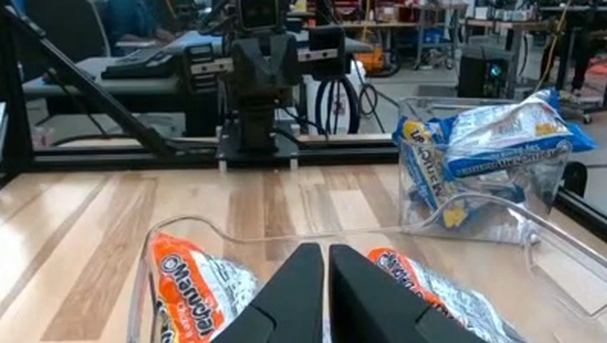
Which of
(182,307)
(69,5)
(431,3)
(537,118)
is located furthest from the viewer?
(431,3)

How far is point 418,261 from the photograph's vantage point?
500mm

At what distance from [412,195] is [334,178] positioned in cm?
18.4

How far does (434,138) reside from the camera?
575mm

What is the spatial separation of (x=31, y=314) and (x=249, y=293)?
0.245m

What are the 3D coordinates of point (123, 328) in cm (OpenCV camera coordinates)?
(-14.1, 12.3, 37.9)

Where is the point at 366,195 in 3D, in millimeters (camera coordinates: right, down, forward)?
(83, 32, 669)

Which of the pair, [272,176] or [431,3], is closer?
[272,176]

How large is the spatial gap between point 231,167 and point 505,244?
1.328 ft

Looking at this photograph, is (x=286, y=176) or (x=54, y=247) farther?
(x=286, y=176)

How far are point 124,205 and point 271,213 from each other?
190 millimetres

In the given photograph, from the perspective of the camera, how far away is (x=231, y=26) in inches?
23.87

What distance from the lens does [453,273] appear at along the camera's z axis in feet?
1.569

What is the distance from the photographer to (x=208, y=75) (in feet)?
1.984

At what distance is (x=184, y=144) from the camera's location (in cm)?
83.7

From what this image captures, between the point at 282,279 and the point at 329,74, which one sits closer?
the point at 282,279

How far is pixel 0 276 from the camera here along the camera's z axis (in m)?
0.453

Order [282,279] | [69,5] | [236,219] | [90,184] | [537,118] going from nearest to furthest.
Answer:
[282,279]
[537,118]
[236,219]
[90,184]
[69,5]

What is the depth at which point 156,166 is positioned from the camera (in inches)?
30.03

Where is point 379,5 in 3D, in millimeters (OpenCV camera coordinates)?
(781, -1711, 5183)

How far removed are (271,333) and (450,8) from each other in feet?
18.040

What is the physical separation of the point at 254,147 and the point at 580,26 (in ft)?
15.395

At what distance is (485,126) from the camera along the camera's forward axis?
53.2cm
